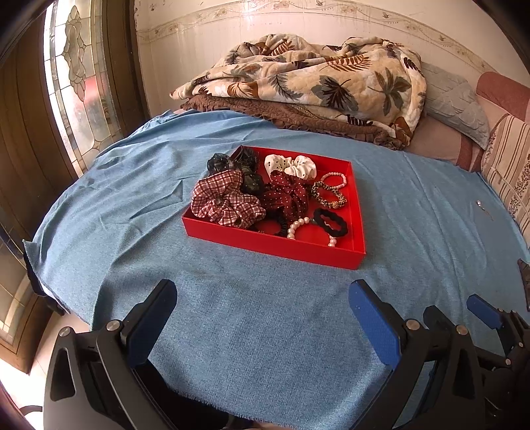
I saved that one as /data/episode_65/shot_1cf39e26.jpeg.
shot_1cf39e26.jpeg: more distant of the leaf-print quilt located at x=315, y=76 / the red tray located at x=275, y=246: The leaf-print quilt
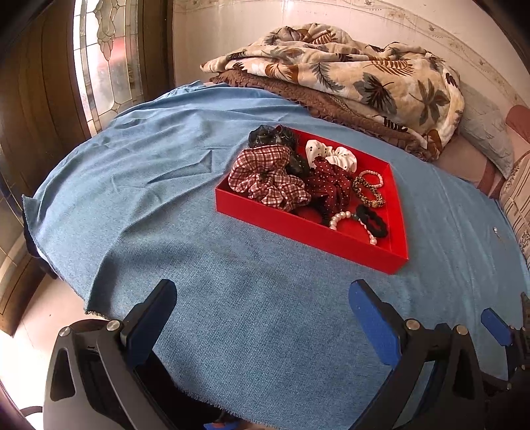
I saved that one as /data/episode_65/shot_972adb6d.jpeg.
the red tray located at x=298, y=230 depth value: 217 millimetres
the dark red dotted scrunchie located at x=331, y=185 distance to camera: 265 millimetres
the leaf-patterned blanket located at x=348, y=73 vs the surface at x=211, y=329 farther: The leaf-patterned blanket located at x=348, y=73
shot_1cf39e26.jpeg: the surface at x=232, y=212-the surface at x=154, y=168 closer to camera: The surface at x=232, y=212
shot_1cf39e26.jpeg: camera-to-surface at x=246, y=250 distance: 262 millimetres
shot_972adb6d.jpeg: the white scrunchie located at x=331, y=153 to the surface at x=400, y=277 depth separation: 129 millimetres
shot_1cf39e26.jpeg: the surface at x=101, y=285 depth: 190 millimetres
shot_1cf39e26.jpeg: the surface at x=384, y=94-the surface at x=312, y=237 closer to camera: The surface at x=312, y=237
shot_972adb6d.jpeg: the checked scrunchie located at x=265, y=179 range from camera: 223 millimetres
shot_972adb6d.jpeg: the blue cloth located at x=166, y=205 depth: 235 millimetres
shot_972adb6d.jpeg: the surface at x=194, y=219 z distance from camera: 232 millimetres
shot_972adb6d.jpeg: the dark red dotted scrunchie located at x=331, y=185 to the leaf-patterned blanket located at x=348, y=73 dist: 443 millimetres
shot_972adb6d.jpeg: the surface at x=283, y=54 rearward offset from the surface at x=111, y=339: 462 millimetres
